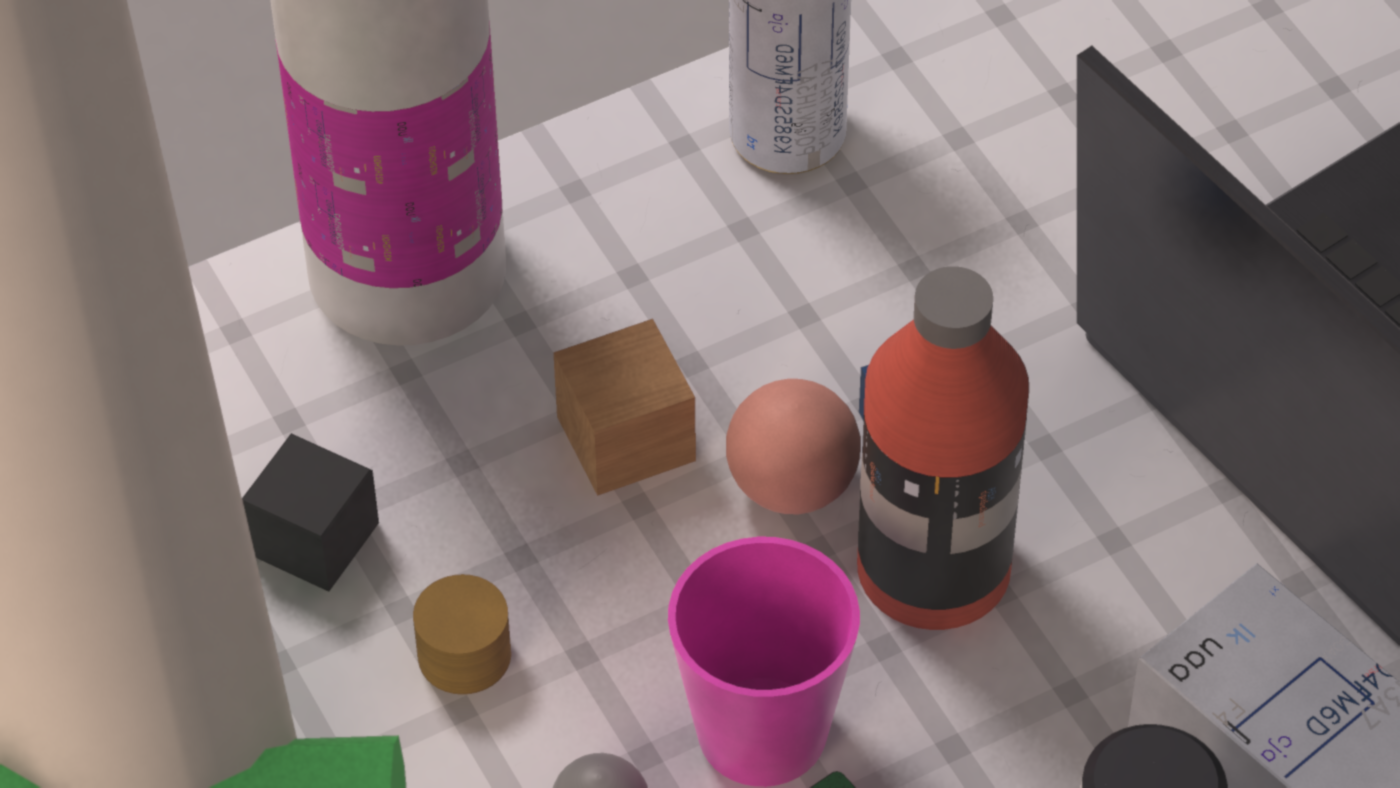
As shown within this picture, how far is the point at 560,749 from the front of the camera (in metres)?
1.601

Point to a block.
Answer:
(311, 511)

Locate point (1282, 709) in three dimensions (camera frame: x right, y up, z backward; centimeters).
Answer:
(22.5, -12.2, -153.2)

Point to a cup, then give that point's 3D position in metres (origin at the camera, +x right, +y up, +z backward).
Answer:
(763, 643), at (0.026, -0.101, -1.601)

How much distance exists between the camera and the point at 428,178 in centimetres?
164.1

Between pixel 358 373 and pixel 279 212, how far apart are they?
4.130 feet

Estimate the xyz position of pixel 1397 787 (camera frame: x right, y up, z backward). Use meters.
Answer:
(0.266, -0.150, -1.510)

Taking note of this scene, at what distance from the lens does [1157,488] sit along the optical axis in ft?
5.502

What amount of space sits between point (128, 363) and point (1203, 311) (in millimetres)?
714

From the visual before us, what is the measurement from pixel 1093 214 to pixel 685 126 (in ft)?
0.783

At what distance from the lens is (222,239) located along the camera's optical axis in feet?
9.653

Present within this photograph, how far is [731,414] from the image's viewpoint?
67.00 inches

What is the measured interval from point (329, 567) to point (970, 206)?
343 mm

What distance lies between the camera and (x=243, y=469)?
168.6 cm

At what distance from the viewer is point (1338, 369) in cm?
152.6

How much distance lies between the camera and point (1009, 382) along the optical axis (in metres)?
1.536

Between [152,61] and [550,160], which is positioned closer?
[550,160]

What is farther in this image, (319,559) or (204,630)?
(319,559)

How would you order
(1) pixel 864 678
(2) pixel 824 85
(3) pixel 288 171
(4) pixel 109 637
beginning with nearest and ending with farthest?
(4) pixel 109 637 → (1) pixel 864 678 → (2) pixel 824 85 → (3) pixel 288 171
